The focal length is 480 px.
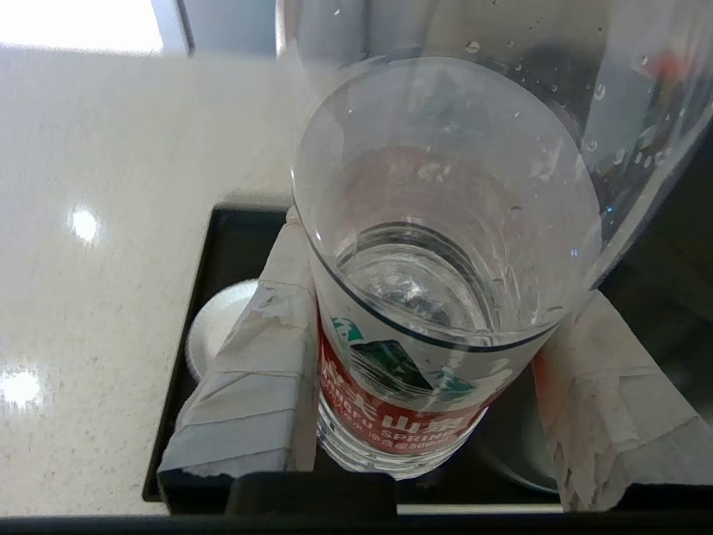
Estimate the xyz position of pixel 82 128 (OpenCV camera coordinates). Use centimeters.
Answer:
(-28.7, -14.5, 51.3)

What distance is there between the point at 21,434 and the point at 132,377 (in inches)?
3.01

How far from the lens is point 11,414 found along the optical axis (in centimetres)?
34.7

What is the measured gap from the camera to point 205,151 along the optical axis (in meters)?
0.51

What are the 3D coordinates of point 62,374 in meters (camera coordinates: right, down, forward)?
(-0.218, 0.080, 0.365)

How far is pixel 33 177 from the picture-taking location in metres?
0.47

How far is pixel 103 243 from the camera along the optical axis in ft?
1.42

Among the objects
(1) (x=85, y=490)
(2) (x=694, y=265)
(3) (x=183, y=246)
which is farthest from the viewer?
(3) (x=183, y=246)

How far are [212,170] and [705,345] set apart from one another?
17.49 inches

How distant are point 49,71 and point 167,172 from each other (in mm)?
224

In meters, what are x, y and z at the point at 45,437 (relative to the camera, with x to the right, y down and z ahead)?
(-0.215, 0.118, 0.339)

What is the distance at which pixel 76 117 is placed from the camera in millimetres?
523

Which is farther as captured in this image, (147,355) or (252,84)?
(252,84)

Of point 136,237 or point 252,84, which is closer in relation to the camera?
point 136,237

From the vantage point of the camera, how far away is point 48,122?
0.52 meters

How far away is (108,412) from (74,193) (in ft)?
0.74

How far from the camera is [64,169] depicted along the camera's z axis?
47.9 centimetres

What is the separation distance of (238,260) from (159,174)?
139 millimetres

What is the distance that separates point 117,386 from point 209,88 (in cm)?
35.7

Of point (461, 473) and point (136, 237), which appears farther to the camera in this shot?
point (136, 237)

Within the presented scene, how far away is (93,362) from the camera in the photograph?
1.218 feet

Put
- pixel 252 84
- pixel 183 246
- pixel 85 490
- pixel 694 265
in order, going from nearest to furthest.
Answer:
pixel 694 265 → pixel 85 490 → pixel 183 246 → pixel 252 84

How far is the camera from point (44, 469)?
328 millimetres
